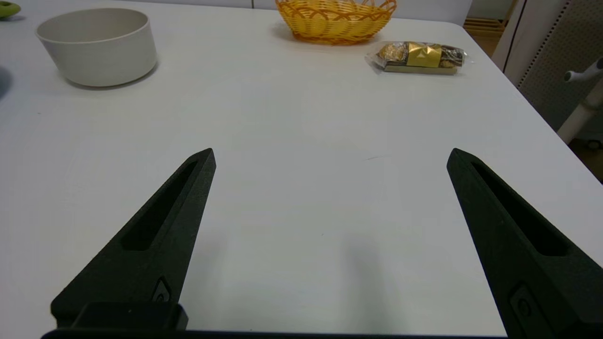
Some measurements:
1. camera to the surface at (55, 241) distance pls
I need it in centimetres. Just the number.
20.9
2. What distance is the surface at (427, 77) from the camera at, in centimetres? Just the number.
42.2
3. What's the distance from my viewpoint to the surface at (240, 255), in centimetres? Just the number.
21.2
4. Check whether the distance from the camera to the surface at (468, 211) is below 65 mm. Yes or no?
No
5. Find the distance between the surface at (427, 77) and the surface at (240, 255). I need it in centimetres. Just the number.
35.7
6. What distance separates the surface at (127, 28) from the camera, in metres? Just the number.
0.372
